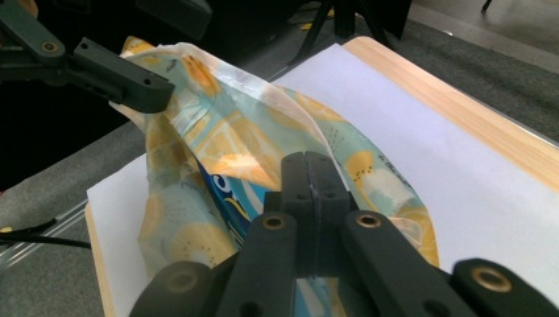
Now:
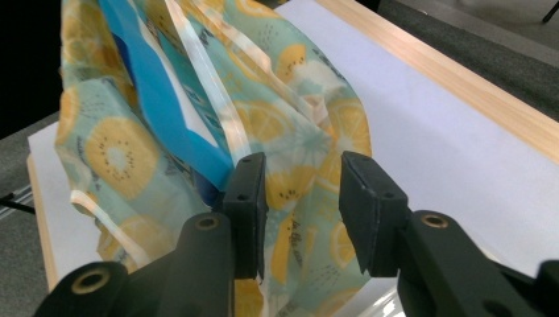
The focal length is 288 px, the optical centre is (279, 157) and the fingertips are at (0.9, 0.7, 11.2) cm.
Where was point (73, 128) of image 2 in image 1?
[156, 230]
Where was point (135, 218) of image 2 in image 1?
out of view
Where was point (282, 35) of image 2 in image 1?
[348, 140]
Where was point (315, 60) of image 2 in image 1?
[382, 168]
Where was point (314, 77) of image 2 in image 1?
[384, 188]
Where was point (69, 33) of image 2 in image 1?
[151, 144]
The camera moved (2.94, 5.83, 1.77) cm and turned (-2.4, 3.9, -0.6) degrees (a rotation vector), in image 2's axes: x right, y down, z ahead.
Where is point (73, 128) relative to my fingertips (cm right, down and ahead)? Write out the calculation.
Same point in image 1: (156, 230)
Lens distortion: small
Without the rotation = (156, 230) rotated by (2.4, -3.9, 0.6) degrees = (133, 218)
Parallax in y = 218 - 128 = 90 px
Pixels from centre = 218 - 157 = 61 px
Depth = (focal length × move down - pixels from centre × move ahead) / parallax = (288 × 5.83 - 61 × 1.77) / 90 = (1679.04 - 107.97) / 90 = 1571.07 / 90 = 17.5 cm
Right of the camera ≈ -12.7 cm
Down from the camera ≈ -1.8 cm
From the fingertips = (right, down, depth) - fingertips = (-12.7, -1.8, 17.5) - (0.9, 0.7, 11.2) = (-13.6, -2.5, 6.3) cm
Between the fingers? no
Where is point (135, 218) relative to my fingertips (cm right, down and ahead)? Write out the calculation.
Same point in image 1: out of view, so can't triangulate
Estimated depth ≈ 15.9 cm
Right of the camera = (x - centre x) × depth / focal length = (135 - 279) × 15.9 / 288 = -7.9 cm
Down from the camera = (y - centre y) × depth / focal length = (218 - 157) × 15.9 / 288 = 3.4 cm
From the fingertips = (right, down, depth) - fingertips = (-7.9, 3.4, 15.9) - (0.9, 0.7, 11.2) = (-8.8, 2.7, 4.7) cm
Between the fingers? no
